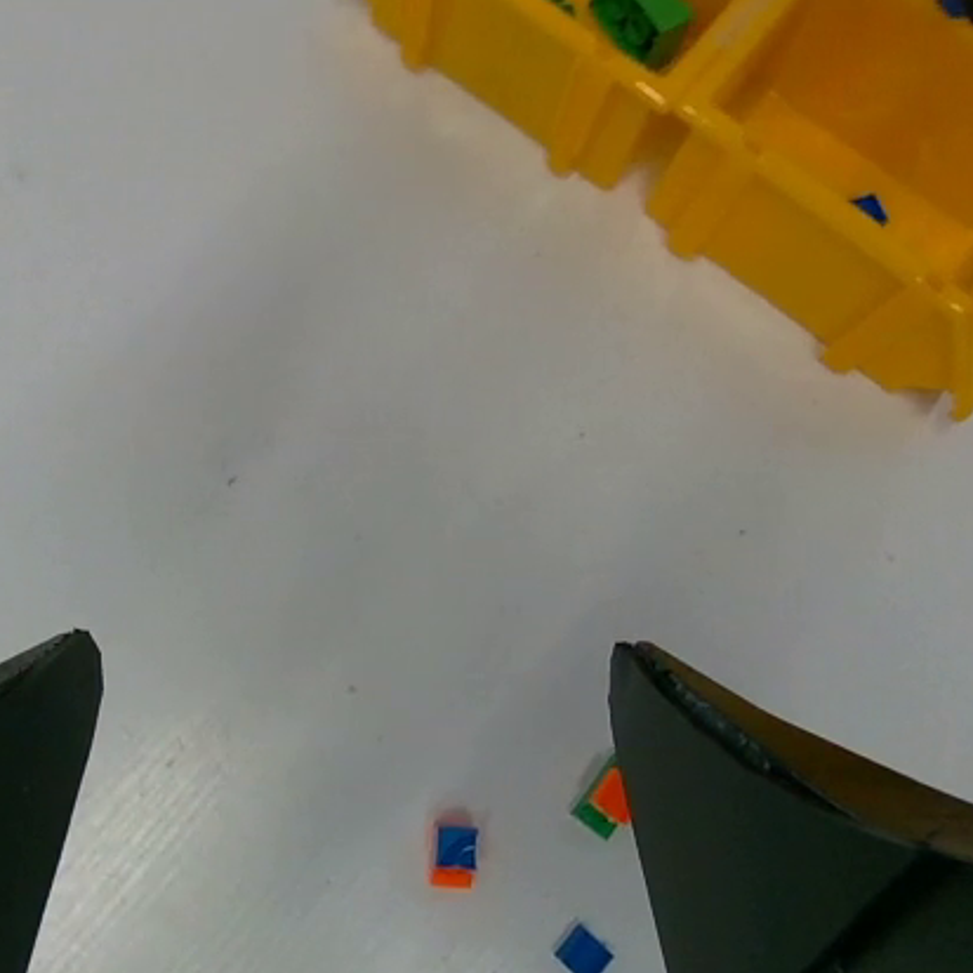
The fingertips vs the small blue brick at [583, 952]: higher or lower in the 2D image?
higher

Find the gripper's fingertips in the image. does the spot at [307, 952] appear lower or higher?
lower

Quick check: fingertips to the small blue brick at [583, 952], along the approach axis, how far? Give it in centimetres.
2.5

